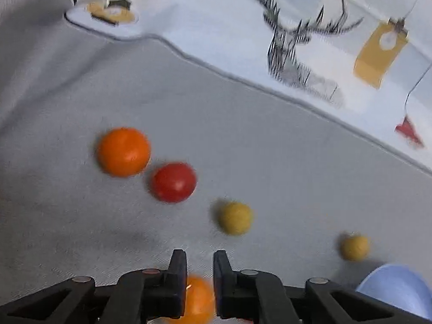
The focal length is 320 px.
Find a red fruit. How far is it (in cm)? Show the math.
Location: (175, 182)
Opposite edges: (148, 182), (196, 182)
Span in the image = 196 − 148 = 48 px
Actual span ≈ 3.6 cm
Depth = focal length × actual span ÷ span in the image = 320 × 3.6 ÷ 48 = 24.0 cm
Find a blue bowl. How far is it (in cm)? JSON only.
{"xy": [401, 289], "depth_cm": 28.8}
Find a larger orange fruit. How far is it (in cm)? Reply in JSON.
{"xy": [124, 151], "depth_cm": 22.4}
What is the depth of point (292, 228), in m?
0.28
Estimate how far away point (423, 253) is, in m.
0.34
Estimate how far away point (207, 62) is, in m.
0.33
